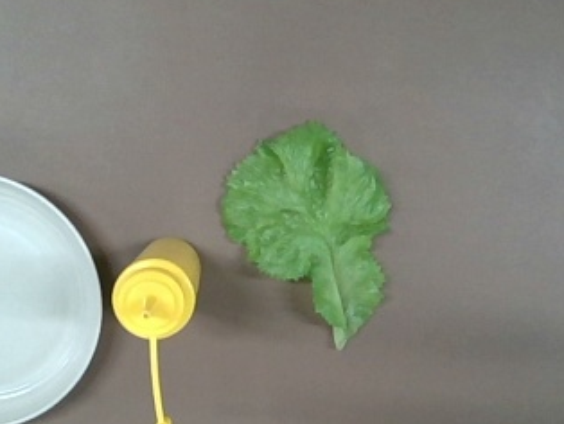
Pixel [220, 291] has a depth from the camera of 540 millimeters.
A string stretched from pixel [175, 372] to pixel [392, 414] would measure 177 millimeters.
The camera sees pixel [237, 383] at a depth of 544 millimeters.
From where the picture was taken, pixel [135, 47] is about 524 millimeters away.
